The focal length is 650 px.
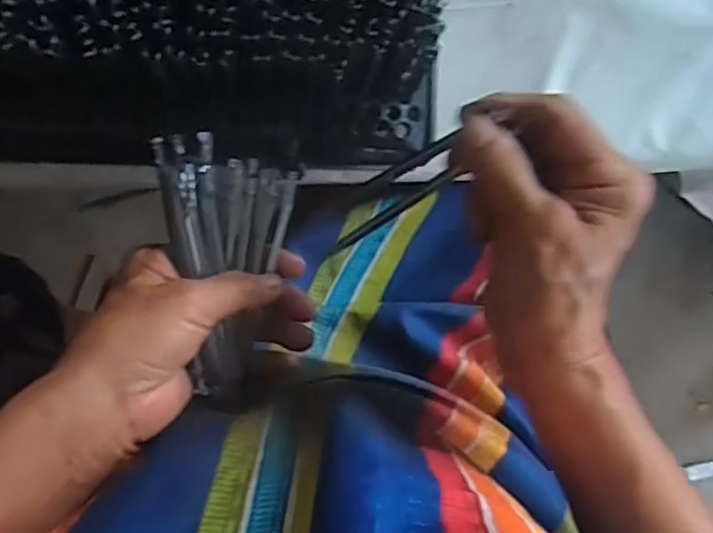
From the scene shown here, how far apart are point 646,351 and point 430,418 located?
0.883m

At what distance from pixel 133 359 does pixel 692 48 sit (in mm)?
432

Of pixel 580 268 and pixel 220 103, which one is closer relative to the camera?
pixel 580 268

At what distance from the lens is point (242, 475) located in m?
0.273

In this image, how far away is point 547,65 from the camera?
0.452 m

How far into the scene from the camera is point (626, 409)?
28.1cm

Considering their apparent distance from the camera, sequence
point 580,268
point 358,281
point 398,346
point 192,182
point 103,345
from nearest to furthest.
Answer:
1. point 580,268
2. point 103,345
3. point 192,182
4. point 398,346
5. point 358,281

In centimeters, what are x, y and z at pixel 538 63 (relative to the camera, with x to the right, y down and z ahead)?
(12.6, -14.1, 45.1)

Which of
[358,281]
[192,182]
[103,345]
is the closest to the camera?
[103,345]

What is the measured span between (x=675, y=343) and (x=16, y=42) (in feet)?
3.566

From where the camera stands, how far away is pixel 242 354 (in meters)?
0.362

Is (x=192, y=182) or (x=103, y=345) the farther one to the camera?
(x=192, y=182)

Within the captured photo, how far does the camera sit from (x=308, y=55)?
283 mm

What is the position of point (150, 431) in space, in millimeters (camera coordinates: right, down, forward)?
(-98, 79, 309)

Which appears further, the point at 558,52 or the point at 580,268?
the point at 558,52

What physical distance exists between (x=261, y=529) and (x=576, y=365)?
14.2 centimetres

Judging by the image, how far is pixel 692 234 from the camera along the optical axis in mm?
1053

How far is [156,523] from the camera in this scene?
0.803ft

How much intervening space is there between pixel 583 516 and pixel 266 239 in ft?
0.690

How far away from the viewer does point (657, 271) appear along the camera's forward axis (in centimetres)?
108.4

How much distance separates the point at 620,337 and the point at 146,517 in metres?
1.016

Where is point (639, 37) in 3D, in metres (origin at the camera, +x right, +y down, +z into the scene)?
(0.201, -0.163, 0.462)

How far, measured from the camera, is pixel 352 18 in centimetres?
28.4
